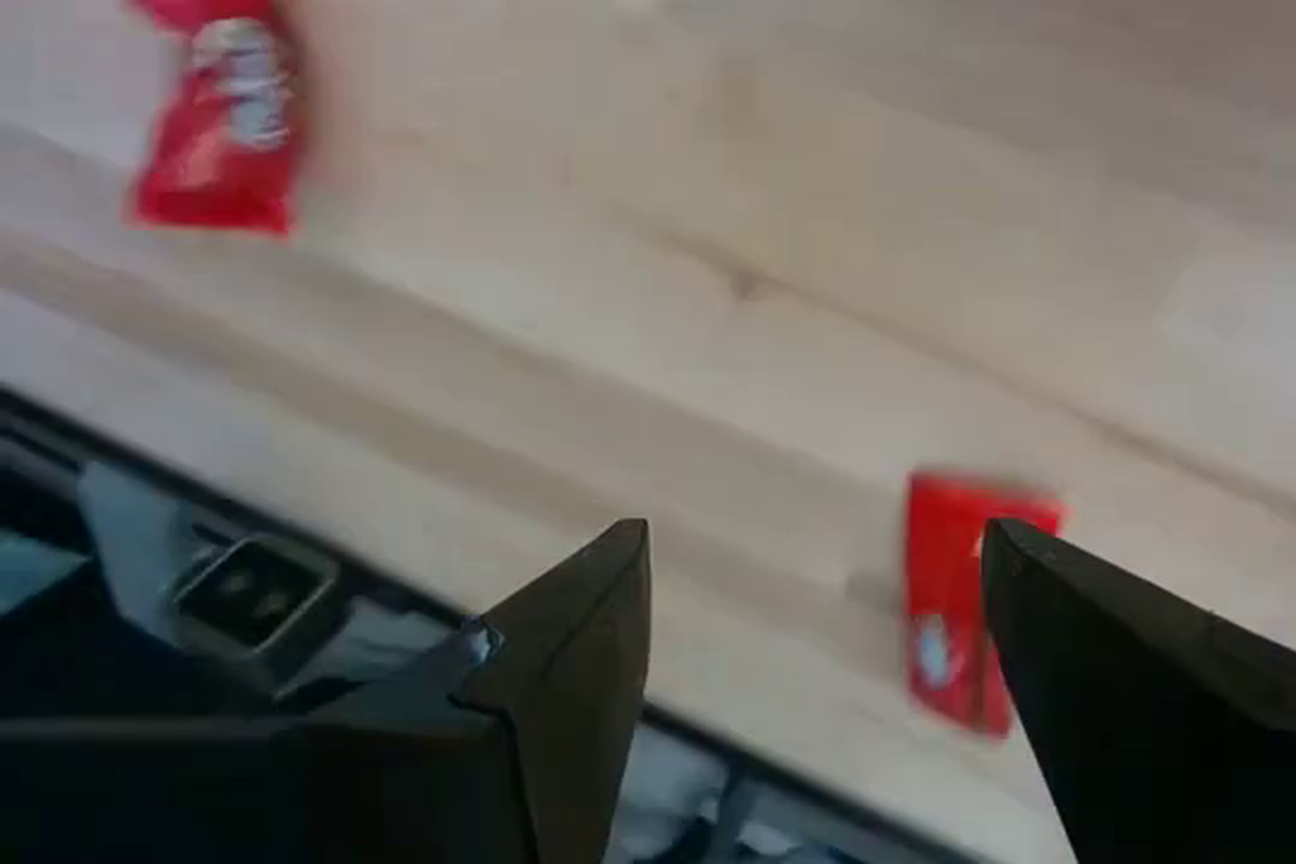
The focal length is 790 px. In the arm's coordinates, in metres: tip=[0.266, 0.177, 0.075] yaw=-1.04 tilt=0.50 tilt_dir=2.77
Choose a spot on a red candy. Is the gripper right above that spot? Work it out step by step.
Red candy: pixel (217, 181)
Where the gripper would land: (958, 309)
Error right in the picture ≈ -0.180 m
Error up in the picture ≈ 0.013 m
Picture right, in the arm's axes = (cos(yaw), sin(yaw)) = (cos(-1.04), sin(-1.04)) = (0.506, -0.862)
Picture up, in the arm's axes = (-sin(yaw), cos(yaw)) = (0.862, 0.506)
Move = error right × picture right + error up × picture up = -0.180 × (0.506, -0.862) + 0.013 × (0.862, 0.506) = (-0.080, 0.162) m
Target = tip + move = (0.266, 0.177) + (-0.080, 0.162) = (0.186, 0.339) m
Length of the move = √((-0.080)² + 0.162²) = 0.181 m
Lined up (within 0.02 m)? 0.181 ≥ 0.02, so no
